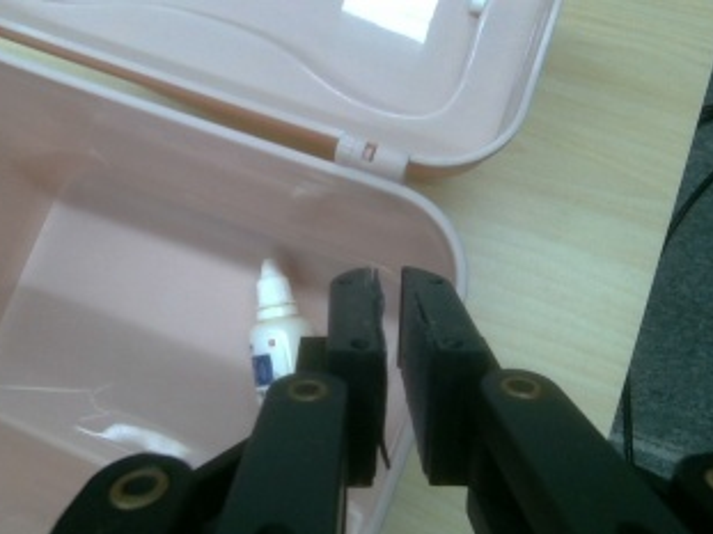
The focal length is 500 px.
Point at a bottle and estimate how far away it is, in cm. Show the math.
Pixel: (276, 324)
Opposite edges: (253, 325), (306, 325)
Size in pixels = 306 − 253 = 53 px
True size ≈ 2.5 cm
Distance = focal length × true size / size in pixels = 500 × 2.5 / 53 = 23.6 cm
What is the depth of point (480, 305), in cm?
25.7
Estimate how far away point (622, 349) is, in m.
0.249
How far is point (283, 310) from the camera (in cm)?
23.6
